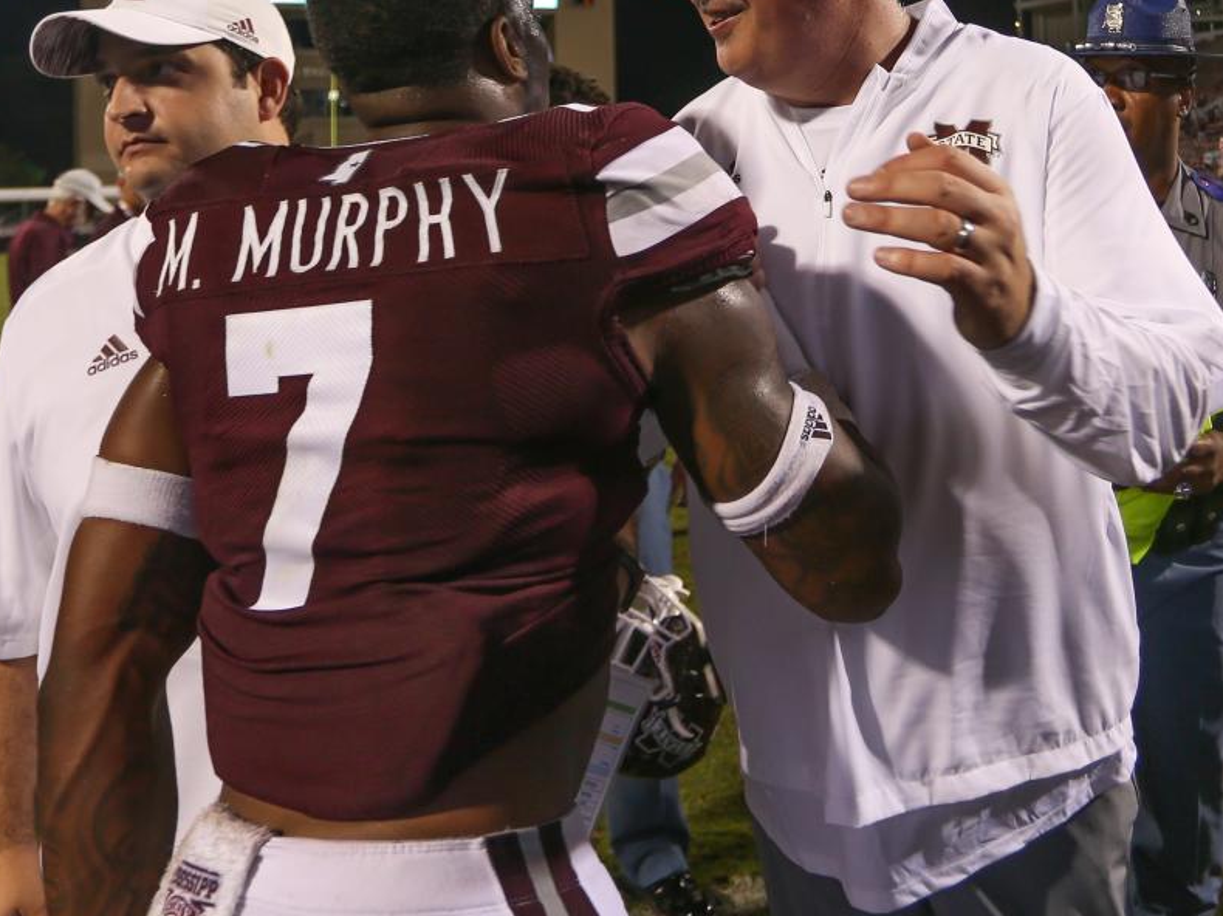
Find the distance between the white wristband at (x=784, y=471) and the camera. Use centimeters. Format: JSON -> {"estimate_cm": 166.3}
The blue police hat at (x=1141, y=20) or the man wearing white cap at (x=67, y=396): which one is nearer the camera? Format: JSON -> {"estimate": "man wearing white cap"}
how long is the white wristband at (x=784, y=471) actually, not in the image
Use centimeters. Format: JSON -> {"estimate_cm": 12.9}
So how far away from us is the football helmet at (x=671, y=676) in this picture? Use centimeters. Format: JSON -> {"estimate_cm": 186.0}
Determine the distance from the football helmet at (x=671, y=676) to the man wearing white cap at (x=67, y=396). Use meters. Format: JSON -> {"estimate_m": 0.725}
